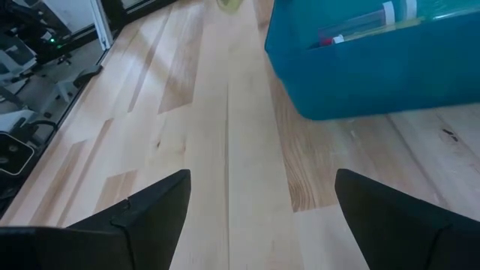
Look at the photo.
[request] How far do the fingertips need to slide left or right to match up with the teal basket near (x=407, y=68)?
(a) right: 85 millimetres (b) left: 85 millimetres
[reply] a
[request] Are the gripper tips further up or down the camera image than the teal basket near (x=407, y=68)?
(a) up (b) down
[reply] b
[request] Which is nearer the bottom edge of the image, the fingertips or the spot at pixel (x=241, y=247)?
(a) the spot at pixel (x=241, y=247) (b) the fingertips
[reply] a
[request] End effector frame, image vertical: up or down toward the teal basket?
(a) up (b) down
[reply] a
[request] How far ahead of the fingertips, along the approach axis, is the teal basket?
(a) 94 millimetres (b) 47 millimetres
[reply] b
